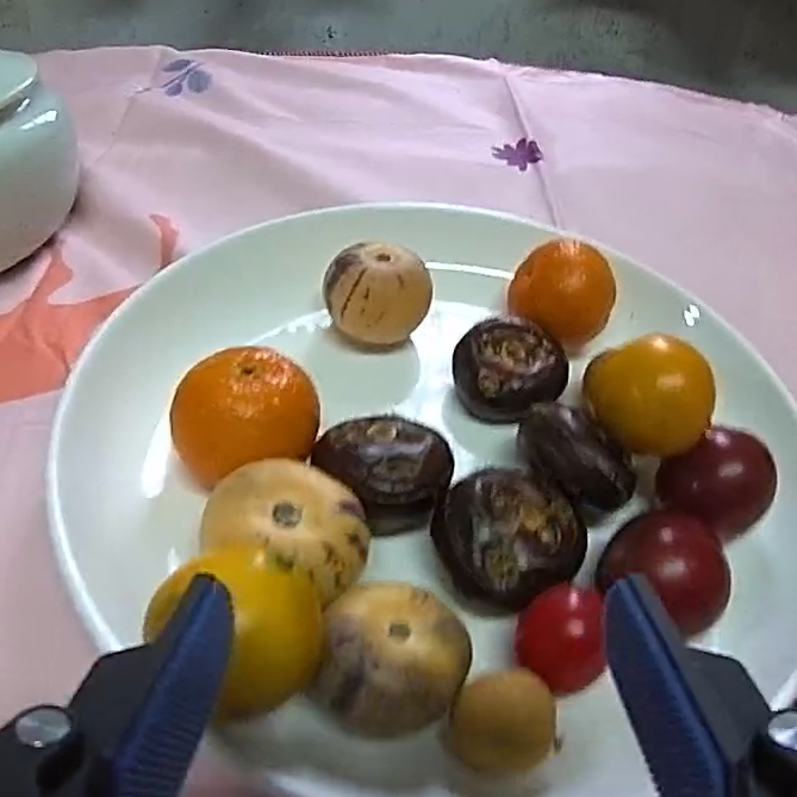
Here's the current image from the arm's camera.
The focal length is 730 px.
Query: If the image were rotated by four quarter turns, would the white plate at pixel (128, 508) sit on the right or left?
Result: left
Query: Would the small round tan fruit at pixel (379, 287) have to shift right in the image to move horizontally toward the red tomato at pixel (558, 632)?
Result: yes
Query: After a left-right flip of the picture, where would the small round tan fruit at pixel (379, 287) sit relative to the red tomato at pixel (558, 632): right or left?
Result: right
Query: If I flick the white plate at pixel (128, 508) sideways toward whichever left-or-right border of the image is closest, does it go left or right?
Result: left
